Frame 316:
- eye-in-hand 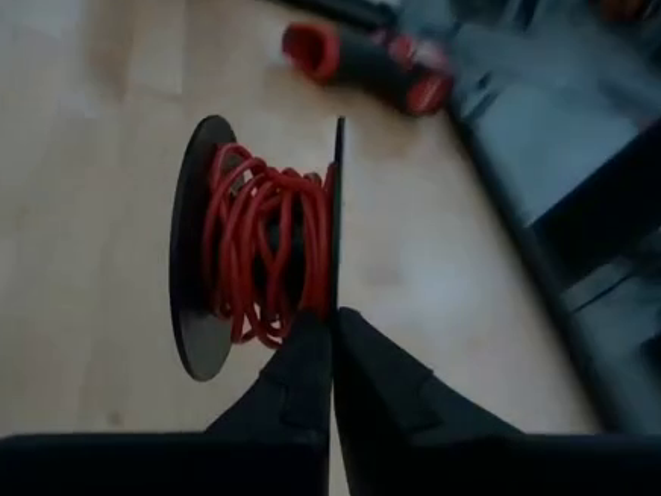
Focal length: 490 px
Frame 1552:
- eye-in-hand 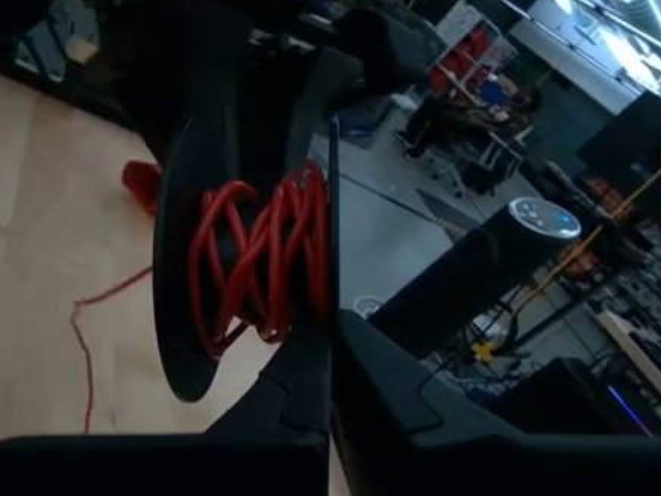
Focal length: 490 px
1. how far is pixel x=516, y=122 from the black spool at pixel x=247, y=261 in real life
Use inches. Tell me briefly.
I'd say 202.5 inches.
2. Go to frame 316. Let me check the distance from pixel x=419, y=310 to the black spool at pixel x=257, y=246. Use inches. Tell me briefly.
Somewhere around 10.3 inches.
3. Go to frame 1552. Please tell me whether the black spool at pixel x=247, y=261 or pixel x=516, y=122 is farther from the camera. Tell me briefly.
Probably pixel x=516, y=122.
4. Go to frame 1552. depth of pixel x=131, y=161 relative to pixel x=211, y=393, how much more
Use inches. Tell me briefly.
3.8 inches, approximately.
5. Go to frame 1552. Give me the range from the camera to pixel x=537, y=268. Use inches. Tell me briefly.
The depth is 36.5 inches.
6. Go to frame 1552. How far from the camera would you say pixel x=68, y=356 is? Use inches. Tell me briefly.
That's 13.2 inches.
